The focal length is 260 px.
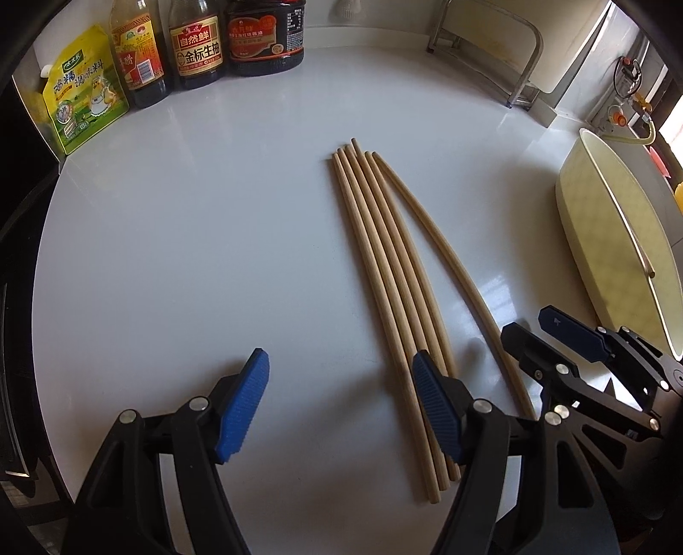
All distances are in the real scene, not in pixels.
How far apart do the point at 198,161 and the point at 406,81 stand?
274mm

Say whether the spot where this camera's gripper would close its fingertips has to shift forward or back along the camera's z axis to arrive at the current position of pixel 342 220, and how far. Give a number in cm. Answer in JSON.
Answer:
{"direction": "forward", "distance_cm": 3.1}

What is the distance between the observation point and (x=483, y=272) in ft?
0.523

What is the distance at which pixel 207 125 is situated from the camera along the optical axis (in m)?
0.191

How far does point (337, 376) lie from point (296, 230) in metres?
0.088

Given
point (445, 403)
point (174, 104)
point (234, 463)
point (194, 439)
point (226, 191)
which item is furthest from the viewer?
point (174, 104)

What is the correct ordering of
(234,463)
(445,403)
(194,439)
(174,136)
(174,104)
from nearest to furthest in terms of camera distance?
(194,439) → (445,403) → (234,463) → (174,136) → (174,104)

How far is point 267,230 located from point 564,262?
25.2 cm

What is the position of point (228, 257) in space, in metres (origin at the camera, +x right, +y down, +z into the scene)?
(-0.067, -0.017, 0.145)

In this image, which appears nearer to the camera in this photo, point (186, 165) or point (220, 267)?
point (220, 267)

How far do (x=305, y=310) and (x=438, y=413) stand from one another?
85 millimetres

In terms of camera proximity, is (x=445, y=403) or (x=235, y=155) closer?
(x=445, y=403)

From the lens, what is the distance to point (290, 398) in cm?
12.1

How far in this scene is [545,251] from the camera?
0.577 ft

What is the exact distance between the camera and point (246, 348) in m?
0.128

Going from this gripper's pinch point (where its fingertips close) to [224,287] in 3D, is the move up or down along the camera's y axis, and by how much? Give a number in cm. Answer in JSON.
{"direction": "up", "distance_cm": 3.4}

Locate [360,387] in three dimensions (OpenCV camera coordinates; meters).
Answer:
(0.010, 0.051, 0.126)

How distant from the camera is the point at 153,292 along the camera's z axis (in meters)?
0.132

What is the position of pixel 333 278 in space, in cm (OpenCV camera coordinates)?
(-0.4, -0.4, 14.7)

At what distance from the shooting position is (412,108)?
227 mm

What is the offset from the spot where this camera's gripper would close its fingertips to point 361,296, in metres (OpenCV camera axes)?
(0.011, -0.029, 0.014)

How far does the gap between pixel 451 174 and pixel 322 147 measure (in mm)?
108

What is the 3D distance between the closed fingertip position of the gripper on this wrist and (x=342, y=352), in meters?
0.002

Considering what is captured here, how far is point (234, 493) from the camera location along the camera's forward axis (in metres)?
0.097

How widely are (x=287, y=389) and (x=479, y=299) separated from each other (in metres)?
0.124

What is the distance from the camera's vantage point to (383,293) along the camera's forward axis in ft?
0.464

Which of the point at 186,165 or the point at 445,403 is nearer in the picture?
the point at 445,403
